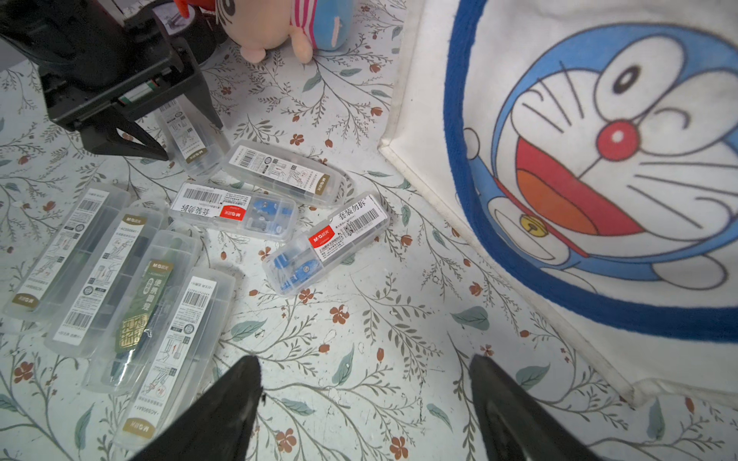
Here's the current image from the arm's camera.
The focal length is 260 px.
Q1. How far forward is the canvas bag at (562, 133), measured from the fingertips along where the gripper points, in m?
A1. Around 0.084 meters

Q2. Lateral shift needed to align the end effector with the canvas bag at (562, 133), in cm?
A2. 10.5 centimeters right

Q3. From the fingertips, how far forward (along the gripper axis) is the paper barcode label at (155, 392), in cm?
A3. Around 6.1 centimeters

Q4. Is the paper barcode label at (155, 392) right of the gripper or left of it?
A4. Left

